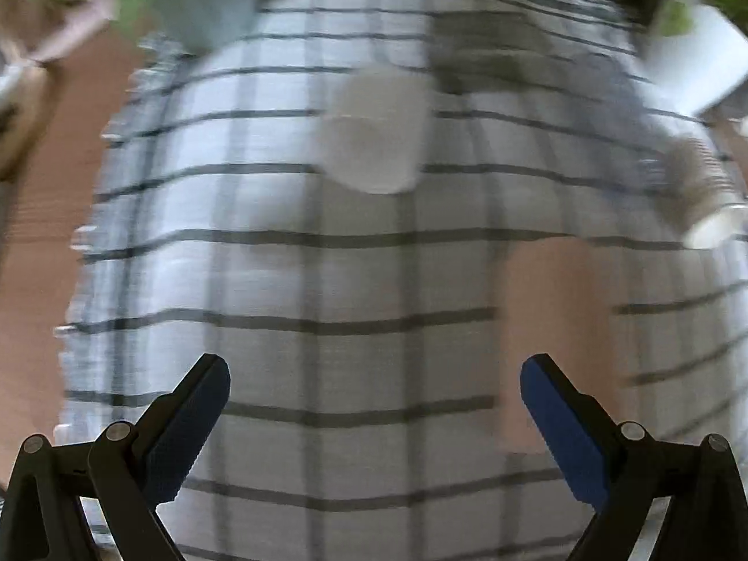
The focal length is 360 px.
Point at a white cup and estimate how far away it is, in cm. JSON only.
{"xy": [373, 125], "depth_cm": 17.7}
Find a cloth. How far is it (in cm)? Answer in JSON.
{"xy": [351, 475], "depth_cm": 17.7}
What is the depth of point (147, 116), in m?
0.253
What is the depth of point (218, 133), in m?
0.247
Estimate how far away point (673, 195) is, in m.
0.253
